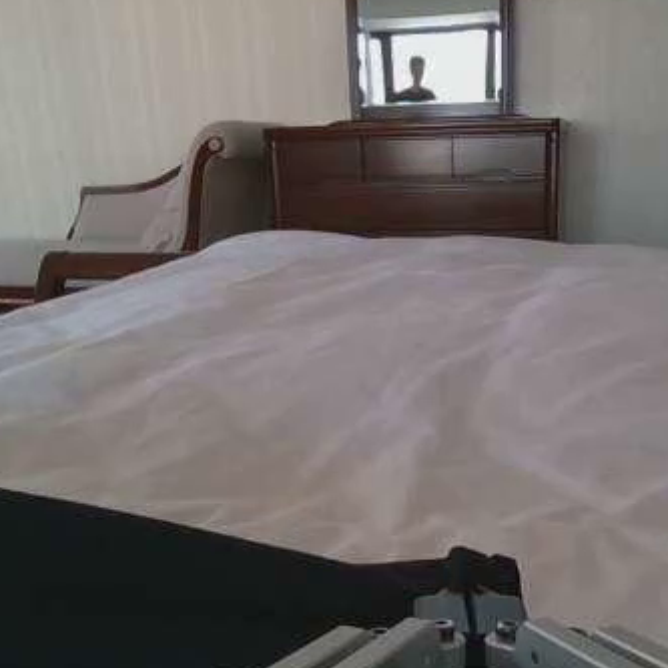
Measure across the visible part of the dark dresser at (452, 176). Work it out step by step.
Actual span ≈ 113.2 cm
Edge pixels: (268, 172), (557, 179)
Span in the image = √((557 − 268)² + (179 − 172)²) = 289 px
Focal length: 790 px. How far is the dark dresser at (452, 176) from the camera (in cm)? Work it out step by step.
Depth = focal length × actual span ÷ span in the image = 790 × 113.2 ÷ 289 = 309.4 cm
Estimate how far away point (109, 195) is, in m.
3.678
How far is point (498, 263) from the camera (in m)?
1.191
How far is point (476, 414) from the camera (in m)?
0.581
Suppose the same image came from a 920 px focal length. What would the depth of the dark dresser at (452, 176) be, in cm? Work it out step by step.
Depth = focal length × actual span ÷ span in the image = 920 × 113.2 ÷ 289 = 360.4 cm
